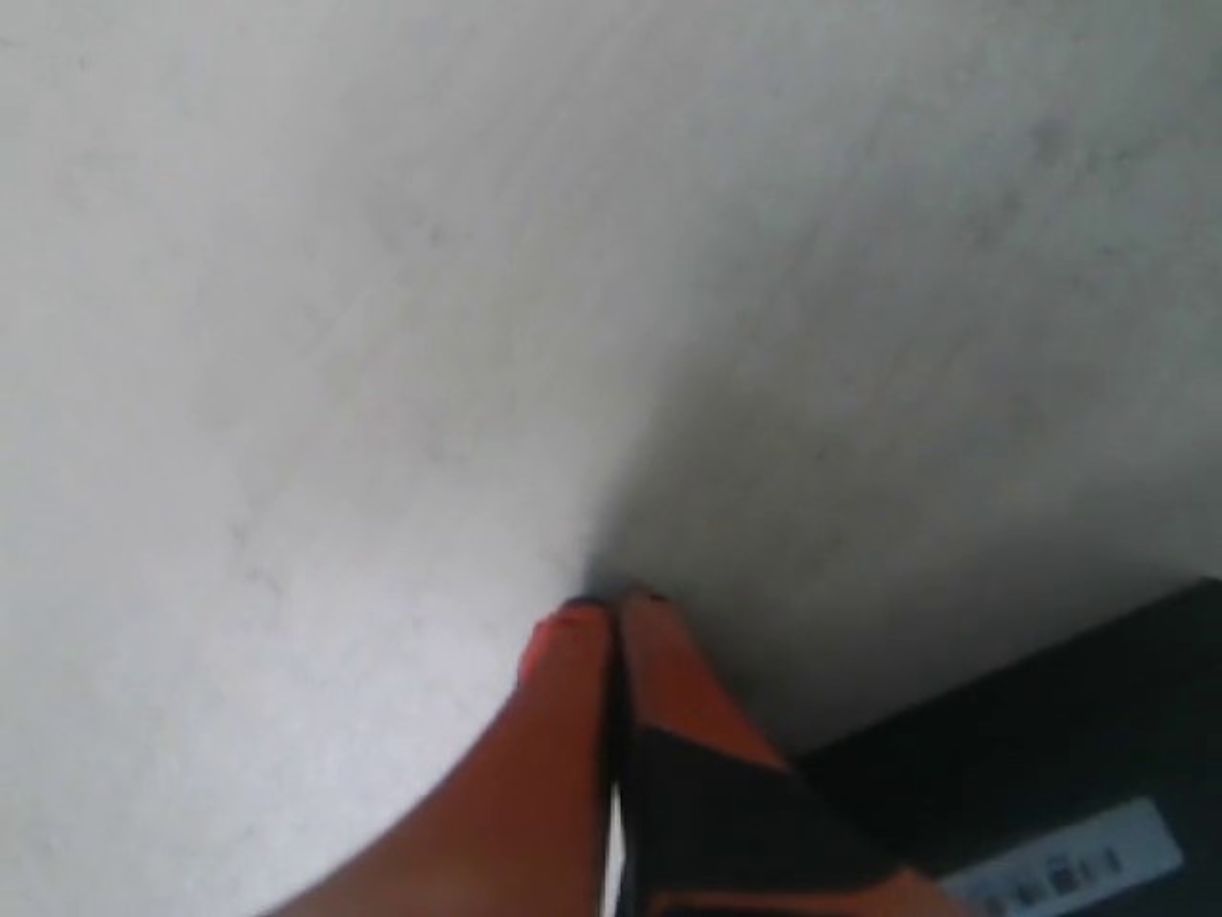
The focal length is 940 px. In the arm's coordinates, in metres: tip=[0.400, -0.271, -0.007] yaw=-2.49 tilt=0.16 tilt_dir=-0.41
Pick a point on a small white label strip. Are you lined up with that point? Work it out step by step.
Small white label strip: at (1121, 849)
Where the gripper would land: (621, 663)
Offset right in the image ≈ 0.051 m
Offset up in the image ≈ -0.005 m
Image right, in the arm's axes = (cos(yaw), sin(yaw)) = (cos(-2.49), sin(-2.49)) = (-0.795, -0.606)
Image up, in the arm's axes = (-sin(yaw), cos(yaw)) = (0.606, -0.795)
Move = offset right * image right + offset up * image up = 0.051 * (-0.795, -0.606) + (-0.005) * (0.606, -0.795) = (-0.044, -0.027) m
Target = tip + move = (0.400, -0.271) + (-0.044, -0.027) = (0.356, -0.298) m
Distance to move = sqrt((-0.044)^2 + (-0.027)^2) = 0.052 m
Lined up (within 0.02 m)? 0.052 >= 0.02, so no
